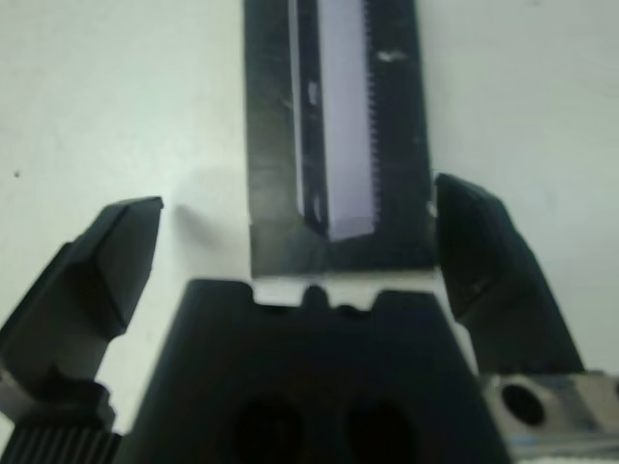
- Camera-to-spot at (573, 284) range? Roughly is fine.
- Close to 0.10 m.
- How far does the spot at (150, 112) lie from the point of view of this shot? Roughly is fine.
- That's 0.11 m.
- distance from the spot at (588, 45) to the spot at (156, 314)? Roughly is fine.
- 0.19 m or so.
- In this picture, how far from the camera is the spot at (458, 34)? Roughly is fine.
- The spot at (458, 34) sits about 0.10 m away.
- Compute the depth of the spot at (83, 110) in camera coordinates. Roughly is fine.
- I'd say 0.11 m.
